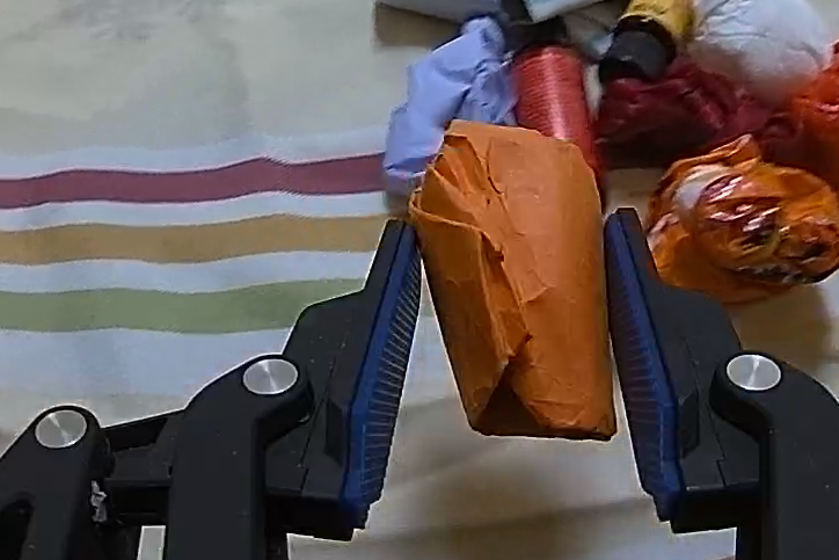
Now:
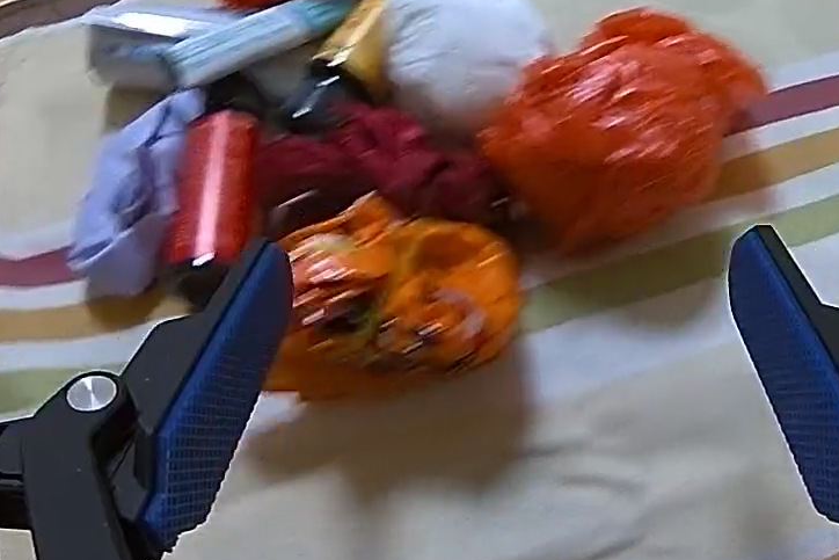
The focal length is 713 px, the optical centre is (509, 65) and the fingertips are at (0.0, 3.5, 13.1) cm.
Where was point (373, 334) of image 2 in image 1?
[778, 245]
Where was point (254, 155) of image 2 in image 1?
[589, 91]
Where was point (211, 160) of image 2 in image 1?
[556, 88]
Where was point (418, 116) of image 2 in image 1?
[730, 80]
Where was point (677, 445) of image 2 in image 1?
out of view
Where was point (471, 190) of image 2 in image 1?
[790, 144]
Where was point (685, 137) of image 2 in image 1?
out of view
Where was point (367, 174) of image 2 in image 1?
[706, 121]
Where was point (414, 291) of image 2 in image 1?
[796, 216]
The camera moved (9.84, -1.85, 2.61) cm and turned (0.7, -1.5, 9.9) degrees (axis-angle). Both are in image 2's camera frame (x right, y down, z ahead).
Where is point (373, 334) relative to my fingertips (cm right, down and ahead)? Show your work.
Match in image 1: (778, 245)
Lens distortion: too large to triangulate
Depth by eye ≈ 12.5 cm
Right of the camera ≈ -2.5 cm
Down from the camera ≈ 5.0 cm
From the fingertips = (right, down, depth) − fingertips = (-2.5, 5.0, 12.5) − (0.0, 3.5, 13.1) = (-2.5, 1.5, -0.6) cm
Between the fingers? maybe
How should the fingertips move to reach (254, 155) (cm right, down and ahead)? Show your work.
Match in image 1: (589, 91)
Lens distortion: small
With the camera's turn undone = (589, 91) rotated by (-0.7, 1.5, -9.9) degrees = (612, 84)
Shift in x = 612 − 254 = 358 px
Pixels from centre = 612 − 509 = 103 px
Depth = (focal length × move right − pixels from centre × move ahead) / shift = (713 × 9.84 − 103 × 2.61) / 358 = (7015.92 − 268.83) / 358 = 6747.09 / 358 = 18.8 cm
Right of the camera ≈ -7.1 cm
Down from the camera ≈ 2.5 cm
From the fingertips = (right, down, depth) − fingertips = (-7.1, 2.5, 18.8) − (0.0, 3.5, 13.1) = (-7.1, -1.0, 5.7) cm
Between the fingers? no
